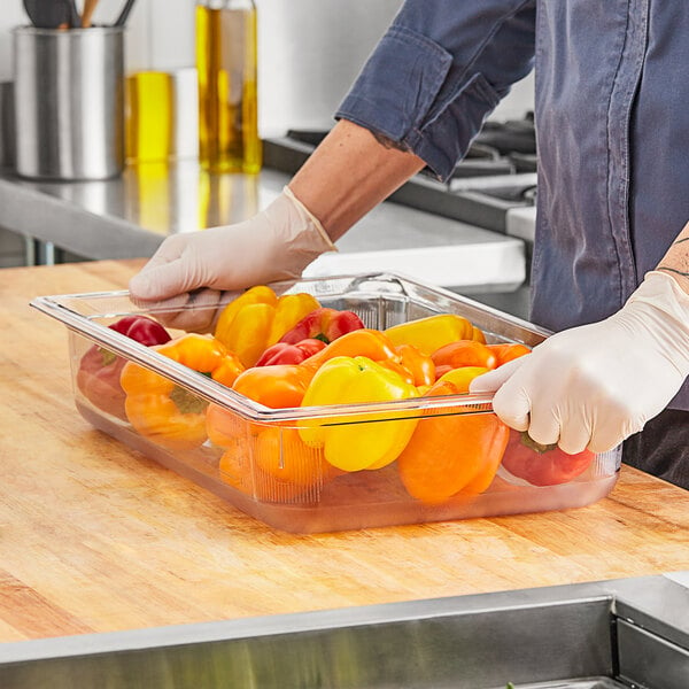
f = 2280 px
the spot at pixel (475, 588) distance from lens: 169 cm.
camera range to the clear polycarbonate food pan: 174 cm.
the yellow bell pepper at (357, 428) z-depth: 173 cm.
point-to-point distance the white latex glove at (230, 261)–the clear polycarbonate food pan at (299, 439): 54 cm.
the white latex glove at (230, 261)-the spot at pixel (472, 288) closer to camera: The white latex glove at (230, 261).
farther item, the spot at pixel (245, 575) vs the spot at pixel (620, 49): The spot at pixel (620, 49).
